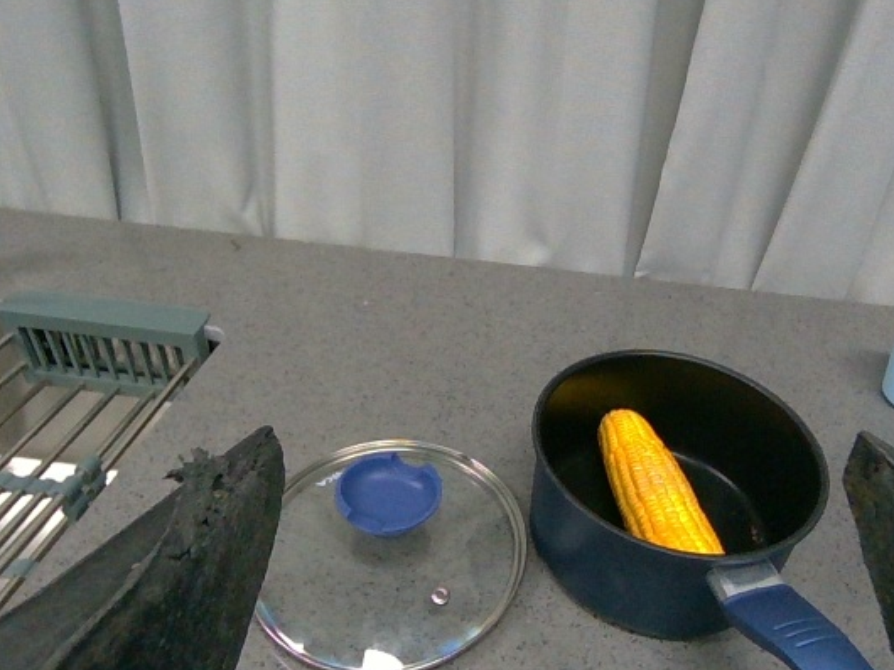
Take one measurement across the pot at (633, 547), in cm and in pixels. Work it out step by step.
Actual size ≈ 15.2 cm
Opposite edges: (688, 638), (790, 408)
Size in the image = sqrt((790 - 688)^2 + (638 - 408)^2) = 252 px
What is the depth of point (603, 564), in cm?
35.5
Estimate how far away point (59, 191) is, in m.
0.76
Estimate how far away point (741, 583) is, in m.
0.32
